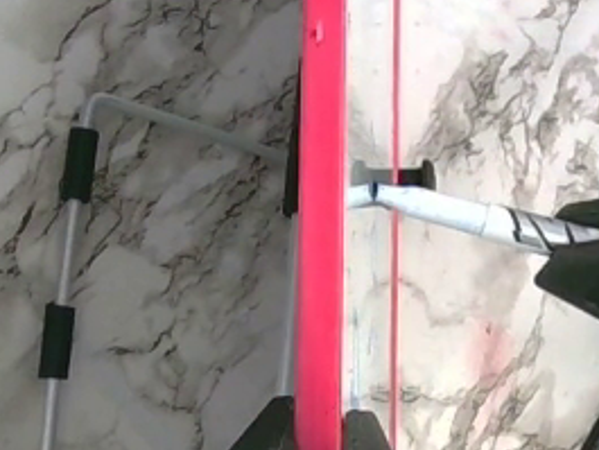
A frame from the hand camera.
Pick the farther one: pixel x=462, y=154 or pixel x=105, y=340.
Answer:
Pixel x=462, y=154
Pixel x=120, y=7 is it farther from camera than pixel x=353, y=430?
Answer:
Yes
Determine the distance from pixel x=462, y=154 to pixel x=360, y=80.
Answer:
76 mm
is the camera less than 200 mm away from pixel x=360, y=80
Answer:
No
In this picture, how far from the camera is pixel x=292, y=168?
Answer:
393 mm
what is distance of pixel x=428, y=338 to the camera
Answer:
437 mm
